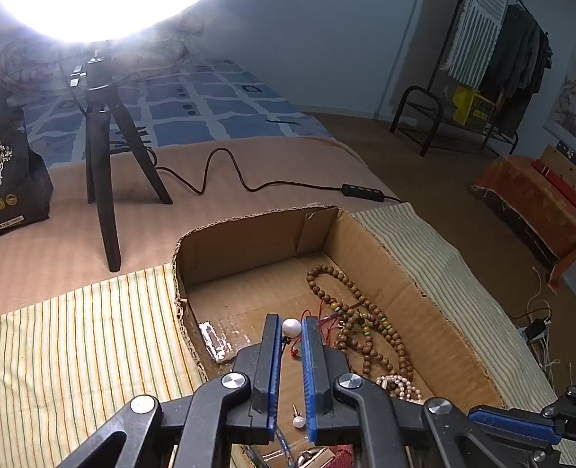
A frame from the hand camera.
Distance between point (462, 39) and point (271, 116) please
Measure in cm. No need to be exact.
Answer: 151 cm
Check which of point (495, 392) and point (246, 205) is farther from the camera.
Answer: point (246, 205)
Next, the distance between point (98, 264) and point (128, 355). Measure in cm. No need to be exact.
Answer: 11 cm
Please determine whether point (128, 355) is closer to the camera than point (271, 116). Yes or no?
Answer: yes
